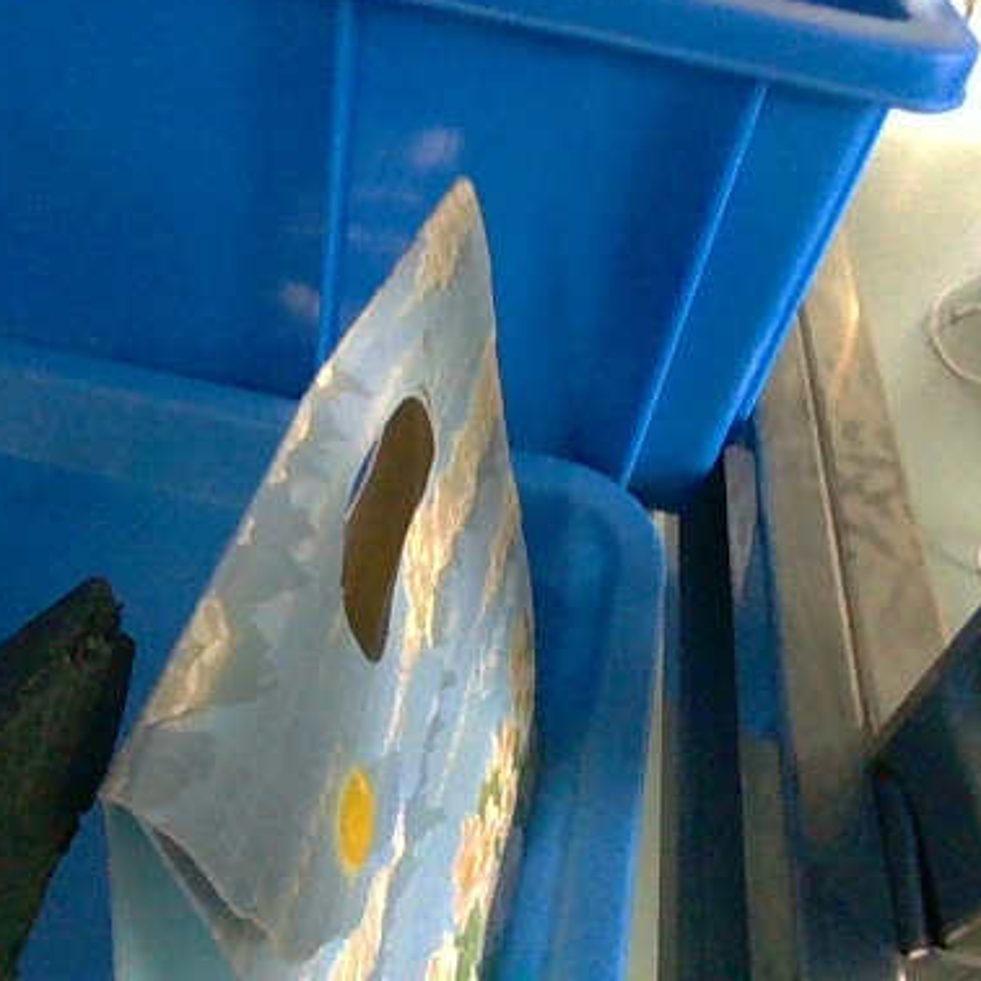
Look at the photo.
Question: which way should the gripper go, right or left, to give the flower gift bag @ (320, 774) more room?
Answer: Right.

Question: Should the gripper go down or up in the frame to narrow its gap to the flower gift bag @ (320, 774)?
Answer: Down.

